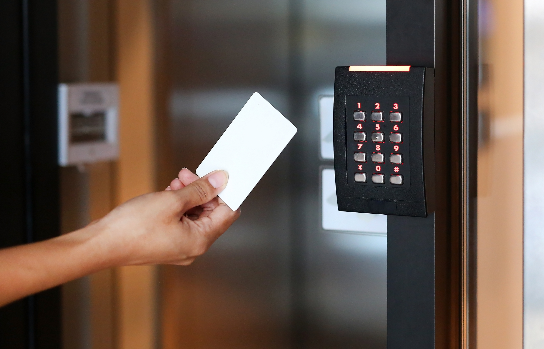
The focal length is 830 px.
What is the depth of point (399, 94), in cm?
64.5
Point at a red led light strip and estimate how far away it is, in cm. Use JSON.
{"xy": [379, 68], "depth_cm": 65.5}
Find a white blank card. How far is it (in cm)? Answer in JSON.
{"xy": [248, 148], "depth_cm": 76.3}
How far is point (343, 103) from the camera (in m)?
0.666
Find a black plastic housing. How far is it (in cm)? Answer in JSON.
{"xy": [412, 141], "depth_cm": 64.3}
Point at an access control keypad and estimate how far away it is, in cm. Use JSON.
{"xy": [378, 140], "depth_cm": 65.5}
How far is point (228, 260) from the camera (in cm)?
93.4
